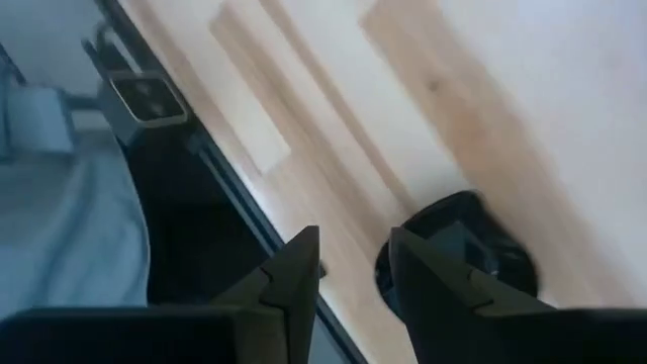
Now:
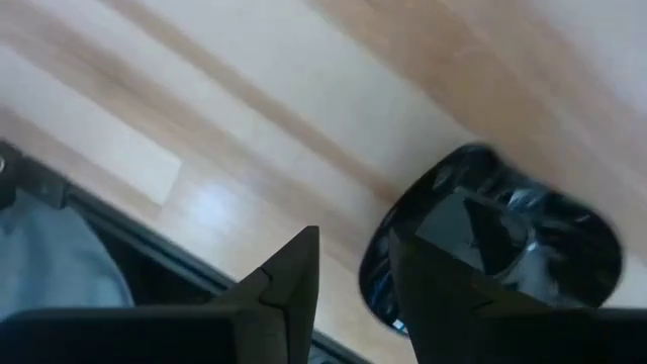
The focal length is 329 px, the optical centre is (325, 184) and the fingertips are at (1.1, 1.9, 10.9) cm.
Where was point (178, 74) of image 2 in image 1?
[315, 101]
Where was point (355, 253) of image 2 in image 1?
[376, 246]
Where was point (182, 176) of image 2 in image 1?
[287, 161]
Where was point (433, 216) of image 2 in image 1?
[435, 239]
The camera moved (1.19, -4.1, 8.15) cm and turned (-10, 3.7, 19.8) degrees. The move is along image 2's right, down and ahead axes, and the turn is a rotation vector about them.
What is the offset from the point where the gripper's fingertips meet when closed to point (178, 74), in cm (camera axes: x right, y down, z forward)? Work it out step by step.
Same point in image 1: (315, 101)
Lens distortion: small
Without the rotation = (315, 101) rotated by (10, -3.7, -19.8) degrees = (253, 50)
Parallax in x = 253 - 178 = 75 px
Pixels from centre = 253 - 325 = -72 px
Depth = (focal length * move right - pixels from centre * move ahead) / parallax = (329 * 1.19 - (-72) * 8.15) / 75 = (391.51 - (-586.8)) / 75 = 978.31 / 75 = 13.0 cm
Right of the camera = (x - centre x) * depth / focal length = (178 - 325) * 13.0 / 329 = -5.8 cm
Down from the camera = (y - centre y) * depth / focal length = (74 - 184) * 13.0 / 329 = -4.3 cm
Offset = (right, down, depth) - fingertips = (-5.8, -4.3, 13.0) - (1.1, 1.9, 10.9) = (-6.9, -6.2, 2.1) cm
Between the fingers? no
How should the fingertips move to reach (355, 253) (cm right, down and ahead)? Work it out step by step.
Same point in image 1: (376, 246)
Lens distortion: small
Without the rotation = (376, 246) rotated by (10, -3.7, -19.8) degrees = (362, 172)
Parallax in y = 172 - 253 = -81 px
Pixels from centre = 172 - 184 = -12 px
Depth = (focal length * move down - pixels from centre * move ahead) / parallax = (329 * (-4.1) - (-12) * 8.15) / (-81) = (-1348.9 - (-97.8)) / (-81) = -1251.1 / (-81) = 15.4 cm
Right of the camera = (x - centre x) * depth / focal length = (355 - 325) * 15.4 / 329 = 1.4 cm
Down from the camera = (y - centre y) * depth / focal length = (253 - 184) * 15.4 / 329 = 3.2 cm
Offset = (right, down, depth) - fingertips = (1.4, 3.2, 15.4) - (1.1, 1.9, 10.9) = (0.3, 1.3, 4.5) cm
Between the fingers? no
